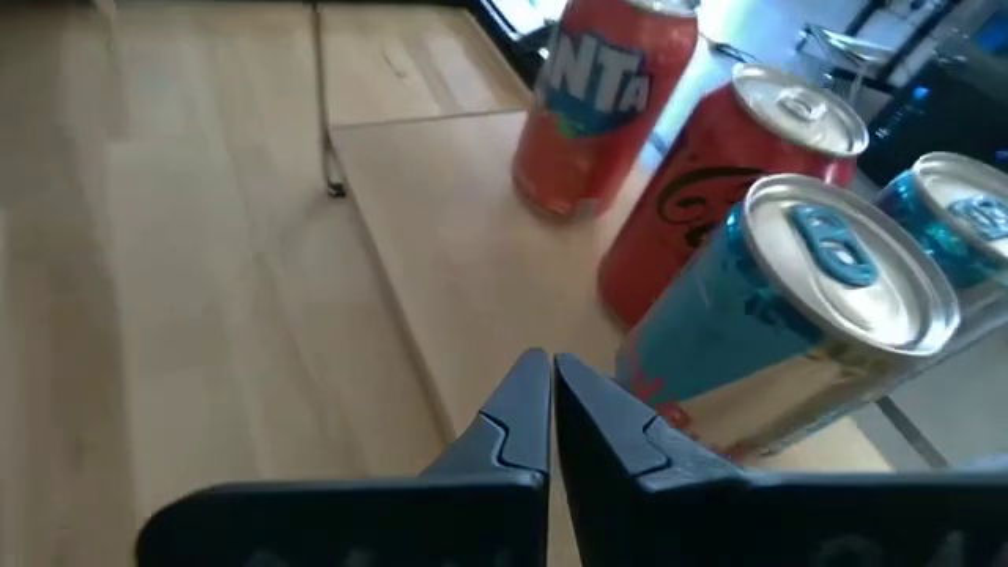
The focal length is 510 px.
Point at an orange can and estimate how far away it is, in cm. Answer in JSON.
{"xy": [607, 101], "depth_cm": 23.3}
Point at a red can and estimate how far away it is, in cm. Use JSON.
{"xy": [725, 175], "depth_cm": 18.5}
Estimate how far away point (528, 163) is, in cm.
28.2
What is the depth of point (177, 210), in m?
0.29
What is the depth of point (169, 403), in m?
0.23
